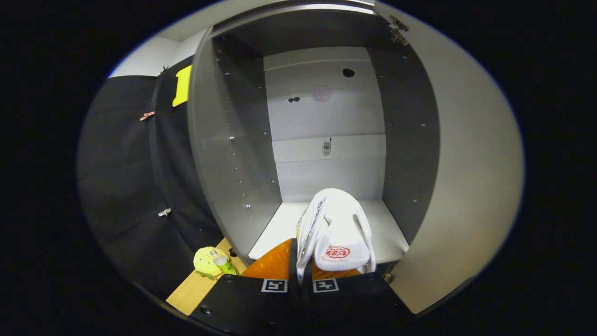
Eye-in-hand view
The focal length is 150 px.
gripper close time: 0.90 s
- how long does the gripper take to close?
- 0.90 s
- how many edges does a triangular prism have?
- nine edges
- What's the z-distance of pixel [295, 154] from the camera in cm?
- about 46.7 centimeters
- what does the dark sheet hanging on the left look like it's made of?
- it looks like it's made of black fabric.
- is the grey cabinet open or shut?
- open
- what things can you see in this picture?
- there's a grey cabinet, a white item with a red logo held by orange gripper fingers, a black cloth with clips, and a yellow-green object on a wooden surface.
